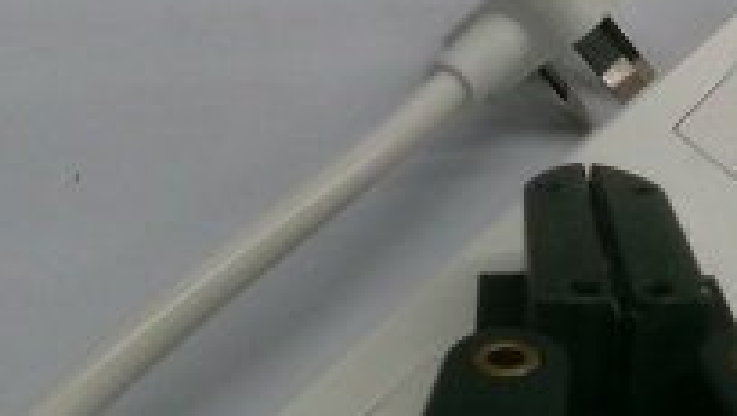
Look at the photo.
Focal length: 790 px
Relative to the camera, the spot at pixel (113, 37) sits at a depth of 6.5 in.
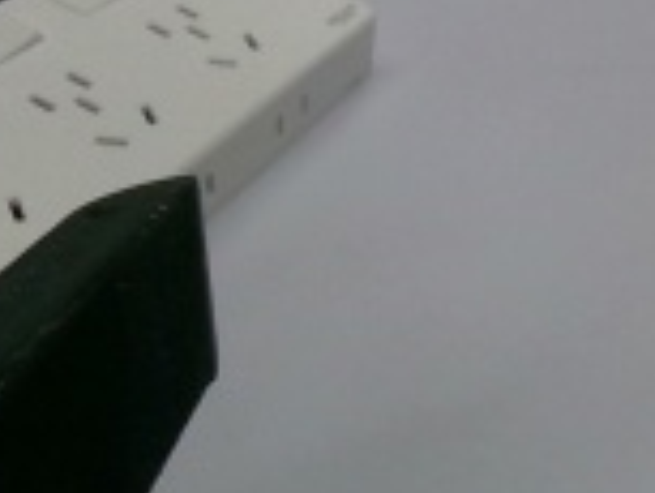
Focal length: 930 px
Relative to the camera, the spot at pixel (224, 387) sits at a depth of 9.2 in.
